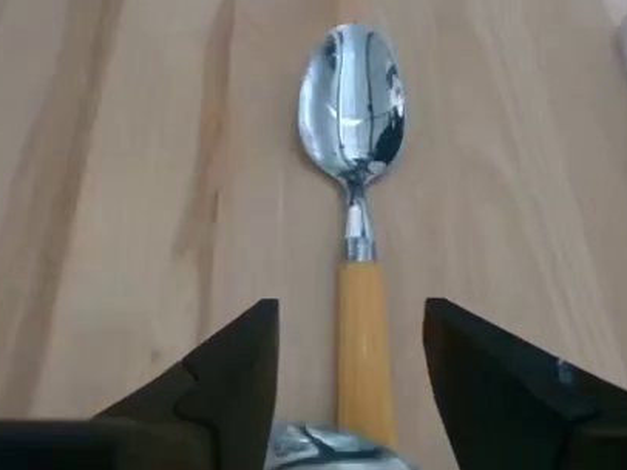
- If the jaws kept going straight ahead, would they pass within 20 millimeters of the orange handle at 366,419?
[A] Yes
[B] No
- B
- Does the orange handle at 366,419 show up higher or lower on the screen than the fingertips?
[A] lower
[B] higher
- A
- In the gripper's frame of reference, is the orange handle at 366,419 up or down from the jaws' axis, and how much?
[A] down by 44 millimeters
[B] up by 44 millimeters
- A
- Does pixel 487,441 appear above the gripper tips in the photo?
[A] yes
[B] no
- B
